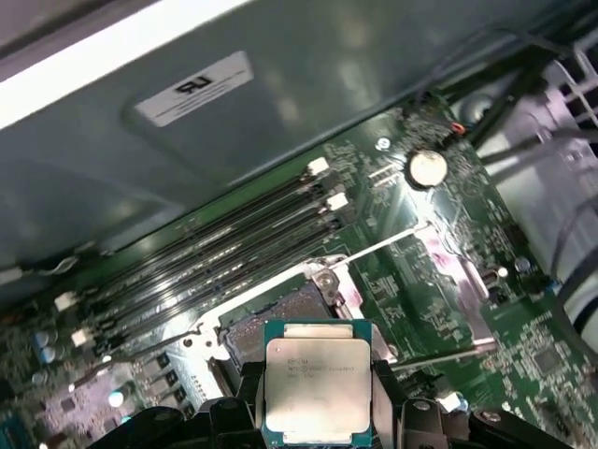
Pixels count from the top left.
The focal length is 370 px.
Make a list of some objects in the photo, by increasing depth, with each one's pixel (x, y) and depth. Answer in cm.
1. metal CPU socket: [318, 390]; 14.8 cm
2. black cable: [588, 267]; 15.8 cm
3. black cable: [577, 23]; 19.7 cm
4. black memory slot: [307, 218]; 20.1 cm
5. black cable: [89, 376]; 20.2 cm
6. black memory slot: [127, 295]; 20.2 cm
7. black memory slot: [254, 206]; 20.3 cm
8. black cable: [590, 136]; 20.3 cm
9. black cable: [580, 323]; 20.4 cm
10. green motherboard: [387, 175]; 20.6 cm
11. black cable: [526, 80]; 21.2 cm

